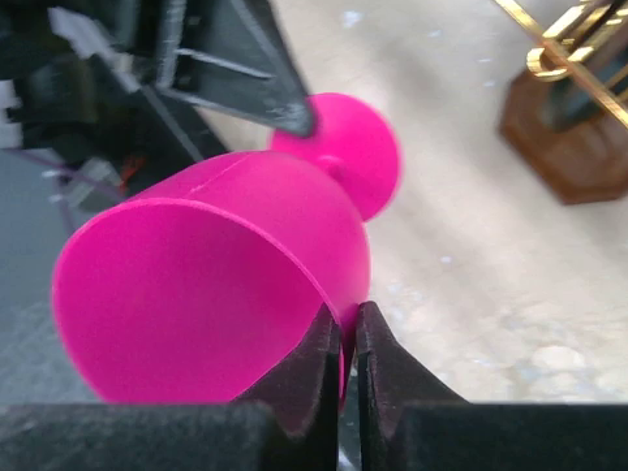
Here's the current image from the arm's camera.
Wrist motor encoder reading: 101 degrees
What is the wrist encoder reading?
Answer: The wrist encoder reads 101 degrees.
Compute the depth of the spot seen at (351, 320) in camera coordinates. Roughly is fine.
Answer: 13 cm
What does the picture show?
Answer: A bright pink stemmed cup lies tilted by dark gripper fingers above a pale speckled surface, with a brown and gold-coloured stand at the upper right.
Now find how far the spot seen at (351, 320) is from pixel (296, 146). Roughly is fine.
Answer: 17 cm
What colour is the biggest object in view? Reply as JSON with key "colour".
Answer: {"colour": "pink"}
Which one's further back, pixel (120, 361) or pixel (590, 33)?
Answer: pixel (590, 33)
